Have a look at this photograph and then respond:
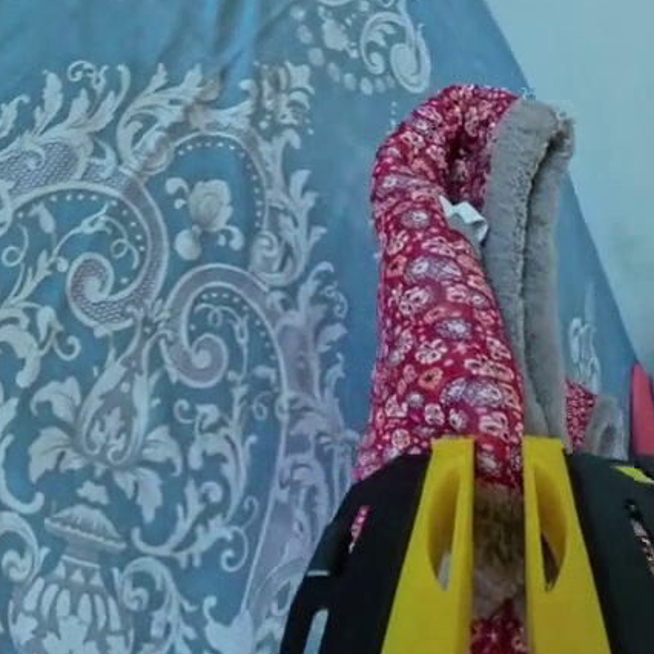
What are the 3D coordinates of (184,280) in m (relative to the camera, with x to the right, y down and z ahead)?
(-0.071, -0.025, 0.222)

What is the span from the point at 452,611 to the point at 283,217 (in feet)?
0.774

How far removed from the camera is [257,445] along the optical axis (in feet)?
0.739

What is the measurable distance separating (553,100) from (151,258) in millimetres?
604

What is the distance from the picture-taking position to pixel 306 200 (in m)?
0.275

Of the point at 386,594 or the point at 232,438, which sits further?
the point at 232,438

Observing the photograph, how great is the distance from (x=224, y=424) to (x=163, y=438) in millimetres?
32

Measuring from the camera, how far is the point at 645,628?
0.145 feet

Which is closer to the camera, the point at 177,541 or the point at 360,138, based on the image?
the point at 177,541

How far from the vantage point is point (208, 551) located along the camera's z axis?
19.5 cm

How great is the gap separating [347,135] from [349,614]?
0.304 meters

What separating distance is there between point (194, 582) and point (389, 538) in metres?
0.152

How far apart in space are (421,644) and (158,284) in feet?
0.643

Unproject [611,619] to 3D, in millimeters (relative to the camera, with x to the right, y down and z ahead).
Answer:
(45, 48, 49)

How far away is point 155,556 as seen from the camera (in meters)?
0.180

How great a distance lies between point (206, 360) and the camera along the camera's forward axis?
0.220 meters

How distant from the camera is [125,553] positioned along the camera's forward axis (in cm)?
17.2

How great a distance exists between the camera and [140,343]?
202 millimetres

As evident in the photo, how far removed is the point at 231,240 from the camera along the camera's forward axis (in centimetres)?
24.1

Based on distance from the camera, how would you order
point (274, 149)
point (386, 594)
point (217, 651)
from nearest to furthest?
point (386, 594) < point (217, 651) < point (274, 149)

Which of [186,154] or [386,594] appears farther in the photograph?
[186,154]

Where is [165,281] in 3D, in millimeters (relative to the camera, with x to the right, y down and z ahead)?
(-79, -24, 215)

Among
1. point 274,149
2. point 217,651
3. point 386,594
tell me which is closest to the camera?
point 386,594
